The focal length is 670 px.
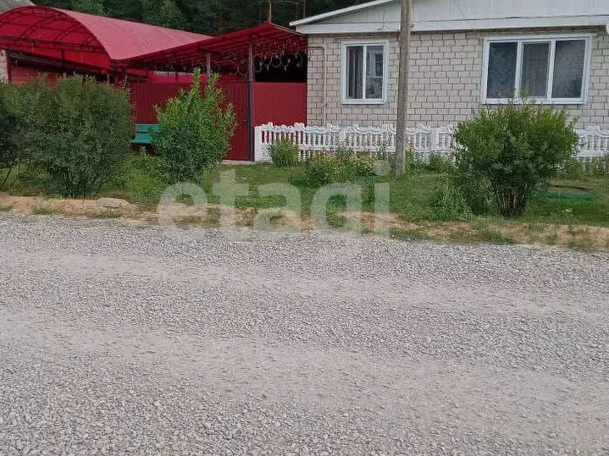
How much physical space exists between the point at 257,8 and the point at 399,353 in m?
38.1

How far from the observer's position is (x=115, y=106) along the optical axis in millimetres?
10231

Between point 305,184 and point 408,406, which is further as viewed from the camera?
point 305,184

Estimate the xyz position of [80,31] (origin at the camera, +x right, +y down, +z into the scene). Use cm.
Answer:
(-641, -561, 1863)

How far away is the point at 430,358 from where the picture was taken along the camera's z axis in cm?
449

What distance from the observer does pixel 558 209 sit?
9.46 meters

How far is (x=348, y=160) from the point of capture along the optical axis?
13326 mm

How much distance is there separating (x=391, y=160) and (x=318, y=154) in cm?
159

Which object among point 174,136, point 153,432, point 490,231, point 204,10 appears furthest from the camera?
point 204,10

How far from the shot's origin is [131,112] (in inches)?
424

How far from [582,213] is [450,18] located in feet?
27.9

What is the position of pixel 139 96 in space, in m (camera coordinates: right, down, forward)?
(-4.42, -3.51, 17.56)

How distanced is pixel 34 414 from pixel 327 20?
15.0 m

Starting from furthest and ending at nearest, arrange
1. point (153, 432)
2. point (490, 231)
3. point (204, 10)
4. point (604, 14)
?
point (204, 10) > point (604, 14) > point (490, 231) > point (153, 432)

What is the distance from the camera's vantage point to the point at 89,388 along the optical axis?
13.1 feet

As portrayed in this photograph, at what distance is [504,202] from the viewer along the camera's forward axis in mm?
9015

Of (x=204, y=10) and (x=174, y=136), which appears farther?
(x=204, y=10)

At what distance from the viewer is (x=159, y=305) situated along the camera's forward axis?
5.51m

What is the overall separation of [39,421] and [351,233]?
206 inches

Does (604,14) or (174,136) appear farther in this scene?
(604,14)

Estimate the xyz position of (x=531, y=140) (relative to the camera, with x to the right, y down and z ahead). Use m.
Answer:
(2.88, -1.11, 8.57)

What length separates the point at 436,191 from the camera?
1000 centimetres

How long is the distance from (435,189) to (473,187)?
172cm
